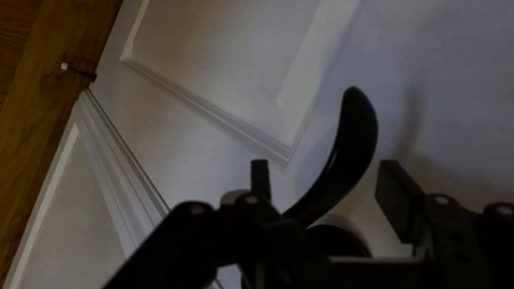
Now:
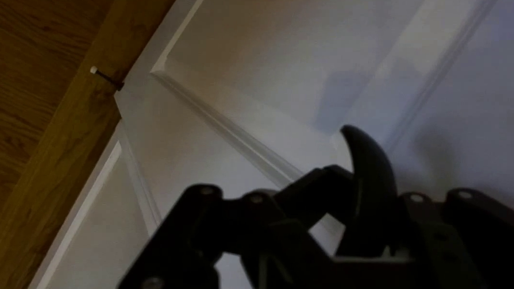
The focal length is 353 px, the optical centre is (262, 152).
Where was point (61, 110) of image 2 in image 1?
[11, 98]
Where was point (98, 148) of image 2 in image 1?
[56, 132]
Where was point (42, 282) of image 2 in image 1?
[19, 268]
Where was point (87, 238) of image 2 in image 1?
[55, 219]
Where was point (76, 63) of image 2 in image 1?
[19, 48]
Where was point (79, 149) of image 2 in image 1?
[37, 135]
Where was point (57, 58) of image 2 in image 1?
out of view
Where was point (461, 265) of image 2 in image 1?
on the gripper
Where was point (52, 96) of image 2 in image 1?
[0, 84]
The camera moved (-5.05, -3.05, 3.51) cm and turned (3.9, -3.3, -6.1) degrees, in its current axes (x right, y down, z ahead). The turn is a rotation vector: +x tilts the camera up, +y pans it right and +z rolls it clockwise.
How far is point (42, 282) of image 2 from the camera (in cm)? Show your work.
In image 1: (19, 268)
Lens distortion: small
Without the rotation = (19, 268) rotated by (-3.9, 3.3, 6.1) degrees = (31, 265)
Disparity in y = 265 - 282 = -17 px
Pixels from centre = 265 - 152 = 113 px
Depth = (focal length · move down - pixels from centre · move ahead) / disparity = (353 · (-3.05) - 113 · 3.51) / (-17) = (-1076.65 - 396.63) / (-17) = -1473.28 / (-17) = 86.7 cm
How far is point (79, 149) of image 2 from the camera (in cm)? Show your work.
In image 1: (37, 135)
Lens distortion: small
Without the rotation = (37, 135) rotated by (-3.9, 3.3, 6.1) degrees = (67, 137)
Disparity in x = 67 - 79 = -12 px
Pixels from centre = 67 - 262 = -195 px
Depth = (focal length · move right - pixels from centre · move ahead) / disparity = (353 · (-5.05) - (-195) · 3.51) / (-12) = (-1782.65 - (-684.45)) / (-12) = -1098.2 / (-12) = 91.5 cm
